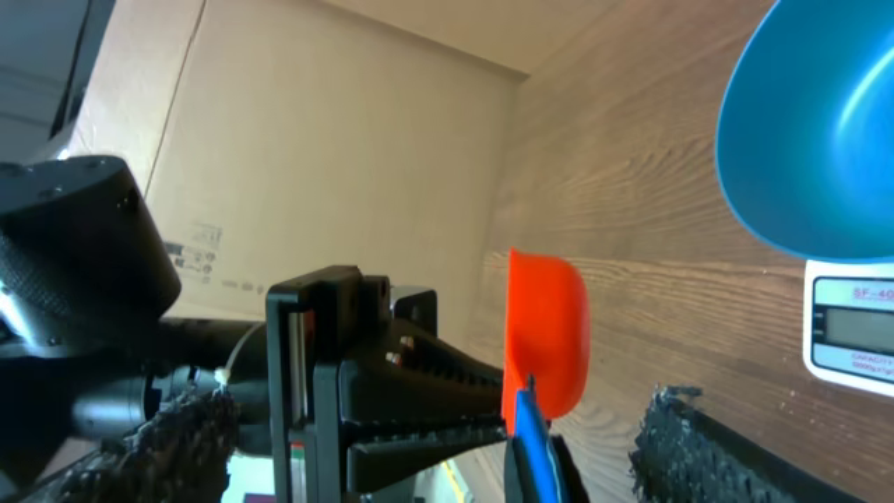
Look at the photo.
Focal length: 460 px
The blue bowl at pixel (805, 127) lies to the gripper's right.
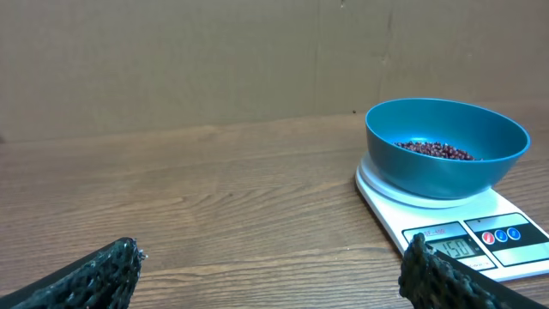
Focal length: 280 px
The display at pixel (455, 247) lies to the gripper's right.
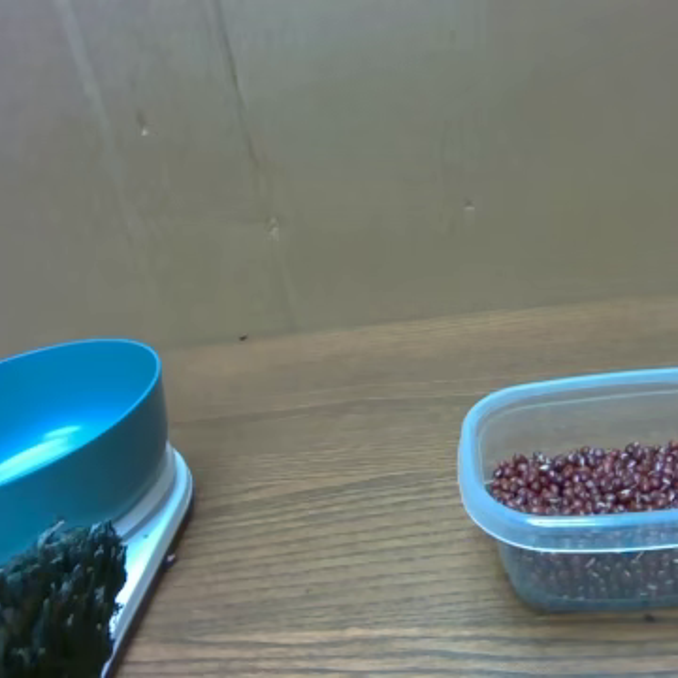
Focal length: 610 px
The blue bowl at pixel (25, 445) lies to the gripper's left.
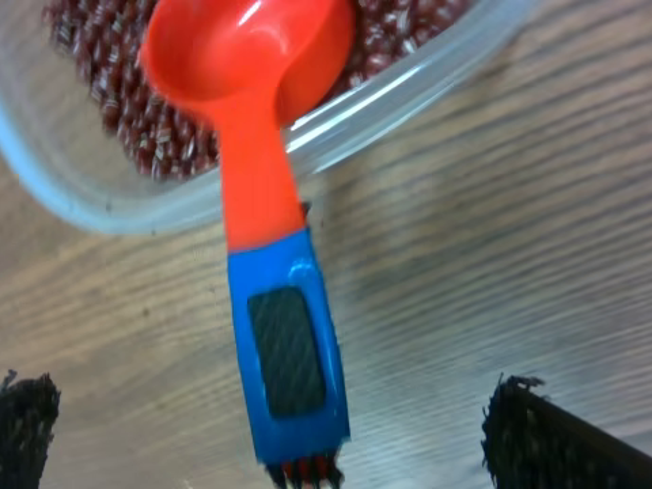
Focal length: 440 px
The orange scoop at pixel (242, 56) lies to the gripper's left.
